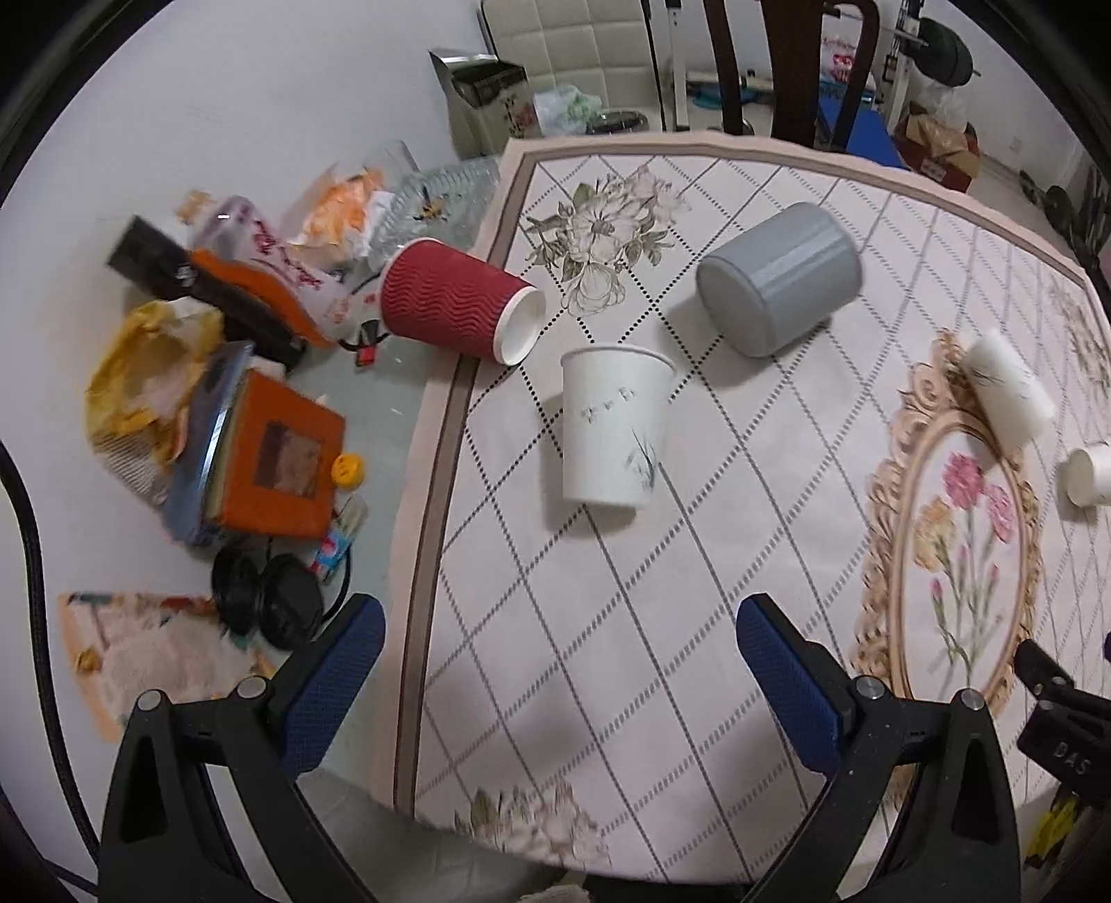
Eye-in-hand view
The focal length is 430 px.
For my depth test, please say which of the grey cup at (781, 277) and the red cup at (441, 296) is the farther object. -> The red cup, by depth.
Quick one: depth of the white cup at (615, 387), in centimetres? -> Somewhere near 23.0 cm.
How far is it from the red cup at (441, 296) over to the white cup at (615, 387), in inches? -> About 5.5 in, straight-line.
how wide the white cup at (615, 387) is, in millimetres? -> Approximately 59 mm.
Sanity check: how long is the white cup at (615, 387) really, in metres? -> Approximately 0.089 m.
